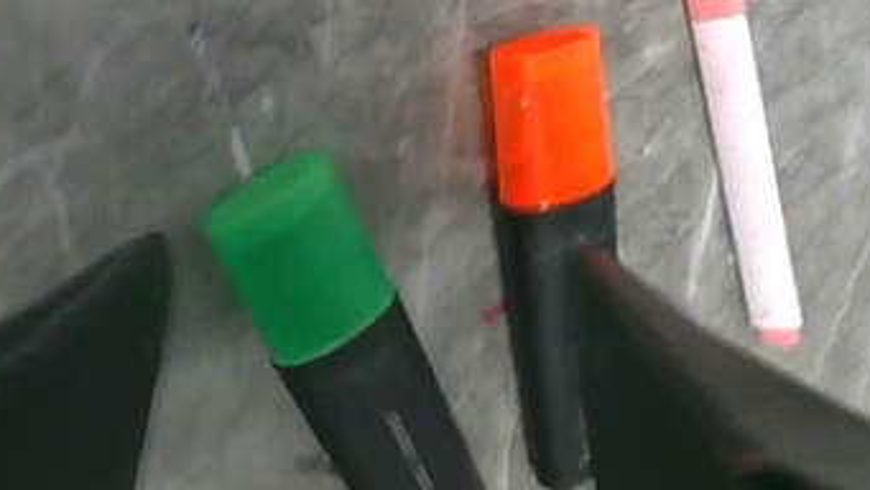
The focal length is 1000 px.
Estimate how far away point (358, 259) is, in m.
0.184
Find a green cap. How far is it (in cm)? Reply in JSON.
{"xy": [294, 261], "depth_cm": 17.7}
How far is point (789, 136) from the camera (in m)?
0.259
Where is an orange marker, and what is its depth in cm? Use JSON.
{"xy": [549, 348], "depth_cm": 21.5}
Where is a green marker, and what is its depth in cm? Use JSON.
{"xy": [396, 450], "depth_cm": 19.7}
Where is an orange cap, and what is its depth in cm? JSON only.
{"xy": [549, 118], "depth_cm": 19.9}
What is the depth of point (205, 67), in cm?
17.9
